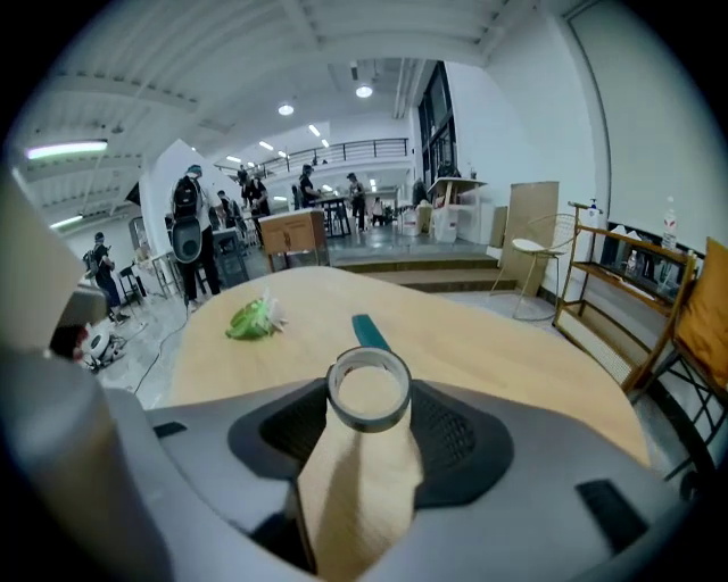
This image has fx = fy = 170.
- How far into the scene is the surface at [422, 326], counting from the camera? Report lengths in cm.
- 27.0 cm
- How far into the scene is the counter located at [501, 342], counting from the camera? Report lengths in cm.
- 21.3 cm
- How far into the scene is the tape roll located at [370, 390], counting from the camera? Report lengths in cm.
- 17.5 cm
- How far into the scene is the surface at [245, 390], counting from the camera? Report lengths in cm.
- 17.2 cm
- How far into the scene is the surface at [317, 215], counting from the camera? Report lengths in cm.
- 161.6 cm
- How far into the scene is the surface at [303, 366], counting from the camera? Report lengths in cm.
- 21.1 cm
